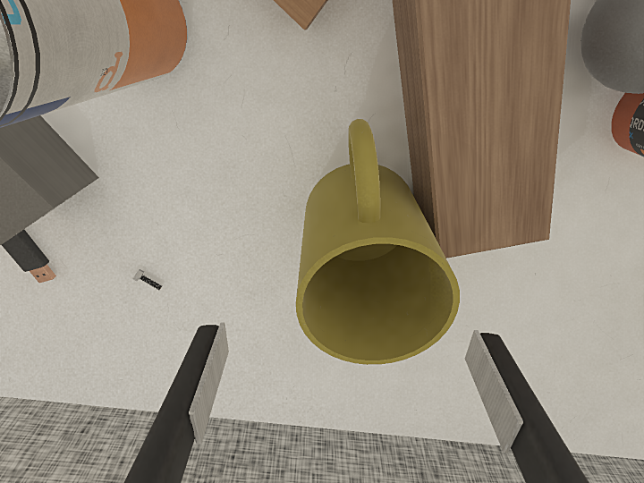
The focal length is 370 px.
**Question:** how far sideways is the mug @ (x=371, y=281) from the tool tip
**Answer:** Right by 0.9 inches.

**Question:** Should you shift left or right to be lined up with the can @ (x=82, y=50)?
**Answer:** Left.

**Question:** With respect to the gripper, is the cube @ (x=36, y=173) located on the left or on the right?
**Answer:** Left.

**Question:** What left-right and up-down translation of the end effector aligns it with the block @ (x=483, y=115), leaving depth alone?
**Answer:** Right by 2.4 inches, up by 2.0 inches.

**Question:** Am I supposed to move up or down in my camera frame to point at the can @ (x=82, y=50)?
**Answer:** Up.

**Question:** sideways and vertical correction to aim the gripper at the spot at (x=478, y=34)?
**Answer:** Right by 2.1 inches, up by 3.2 inches.

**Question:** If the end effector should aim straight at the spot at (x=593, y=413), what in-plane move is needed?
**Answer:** Right by 9.8 inches, down by 9.2 inches.

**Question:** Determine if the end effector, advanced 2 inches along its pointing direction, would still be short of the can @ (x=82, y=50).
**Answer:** No.

